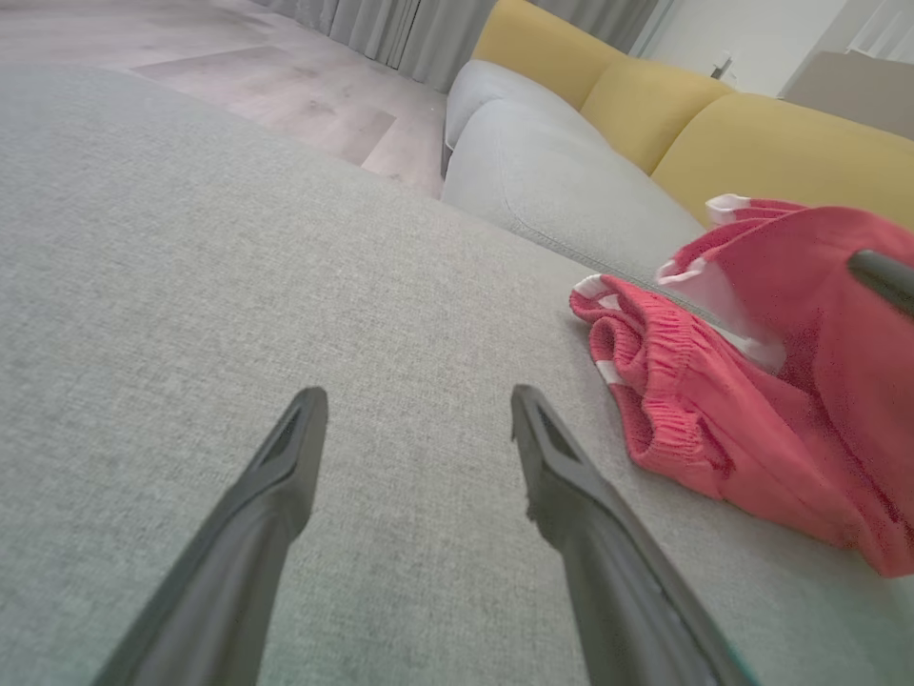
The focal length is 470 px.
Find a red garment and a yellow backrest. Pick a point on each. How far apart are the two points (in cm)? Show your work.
Red garment: pixel (820, 444), depth ≈ 20.9 cm
Yellow backrest: pixel (646, 98), depth ≈ 170.5 cm
Difference in the image plane ≈ 122.6 cm
Depth difference = 170.5 - 20.9 = 149.6 cm
Distance = √(difference in the image plane² + depth difference²) = √(122.6² + 149.6²) = 193.4 cm
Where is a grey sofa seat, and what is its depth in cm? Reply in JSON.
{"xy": [105, 265], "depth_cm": 17.4}
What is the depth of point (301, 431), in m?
0.09
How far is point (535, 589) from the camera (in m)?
0.15
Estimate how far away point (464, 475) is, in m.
0.17
